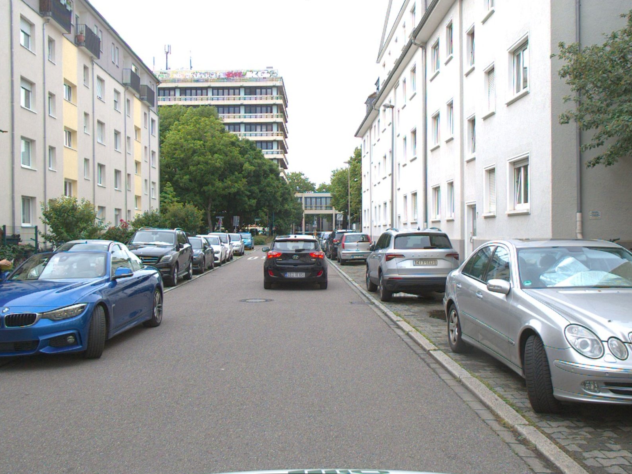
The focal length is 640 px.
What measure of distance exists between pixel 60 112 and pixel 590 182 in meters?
29.0

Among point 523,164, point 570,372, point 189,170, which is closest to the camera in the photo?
point 570,372

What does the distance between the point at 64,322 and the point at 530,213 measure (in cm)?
1312

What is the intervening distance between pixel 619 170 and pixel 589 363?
12404 mm

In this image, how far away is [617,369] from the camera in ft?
16.0

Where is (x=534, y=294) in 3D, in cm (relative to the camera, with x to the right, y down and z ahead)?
(207, 52, 608)

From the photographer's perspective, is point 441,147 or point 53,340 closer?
point 53,340

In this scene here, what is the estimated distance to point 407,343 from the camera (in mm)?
8951

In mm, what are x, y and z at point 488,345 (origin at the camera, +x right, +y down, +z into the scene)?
(1970, 1180, 7320)

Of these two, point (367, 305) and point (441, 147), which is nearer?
point (367, 305)

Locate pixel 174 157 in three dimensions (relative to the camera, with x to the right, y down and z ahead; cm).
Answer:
(-1732, -925, 7761)

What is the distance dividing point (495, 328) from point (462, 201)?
59.5 feet

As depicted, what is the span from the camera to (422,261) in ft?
45.8

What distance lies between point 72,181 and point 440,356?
112 feet

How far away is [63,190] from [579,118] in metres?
29.5

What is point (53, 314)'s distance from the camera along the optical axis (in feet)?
25.1

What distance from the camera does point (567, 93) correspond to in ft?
51.7

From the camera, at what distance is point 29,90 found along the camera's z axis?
1245 inches

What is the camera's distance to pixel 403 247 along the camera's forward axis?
1402 centimetres

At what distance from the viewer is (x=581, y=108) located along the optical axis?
13.2 m

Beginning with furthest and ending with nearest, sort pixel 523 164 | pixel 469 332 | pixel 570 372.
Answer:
1. pixel 523 164
2. pixel 469 332
3. pixel 570 372

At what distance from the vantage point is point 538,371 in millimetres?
5372

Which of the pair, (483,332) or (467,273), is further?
(467,273)
